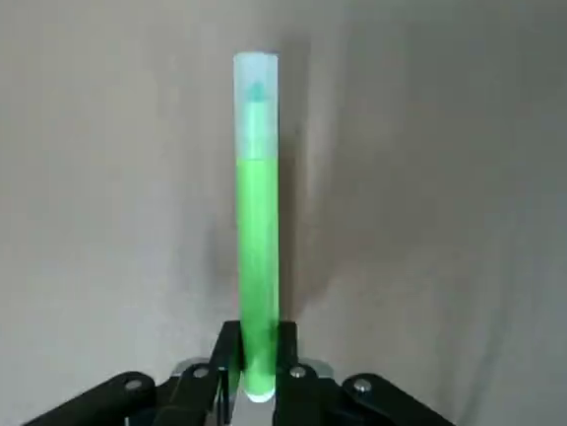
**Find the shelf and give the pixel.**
I can't see the shelf here.

**What is the depth value of point column 99, row 294?**
The z-distance from the camera to point column 99, row 294 is 0.20 metres.

**nearer the camera? the green pen @ column 256, row 233 or point column 17, row 319**
Of the green pen @ column 256, row 233 and point column 17, row 319, the lower depth value goes to the green pen @ column 256, row 233.

